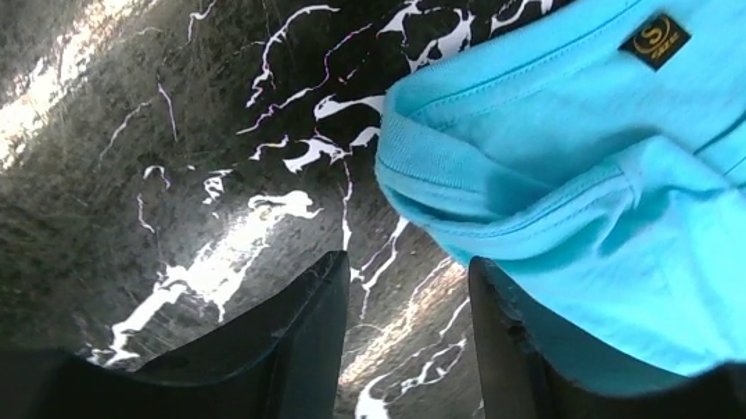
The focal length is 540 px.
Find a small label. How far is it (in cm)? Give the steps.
Location: (660, 38)
Opposite edges: (639, 58), (675, 22)
Size in the image = √((675 − 639)² + (58 − 22)²) = 51 px
Physical size ≈ 1.7 cm
Distance from the camera = focal length × physical size / size in the image = 540 × 1.7 / 51 = 18.0 cm
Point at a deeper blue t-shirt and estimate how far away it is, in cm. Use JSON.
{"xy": [670, 206], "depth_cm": 20.4}
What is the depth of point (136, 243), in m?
0.175
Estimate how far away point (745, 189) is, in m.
0.219
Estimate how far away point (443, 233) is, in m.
0.183
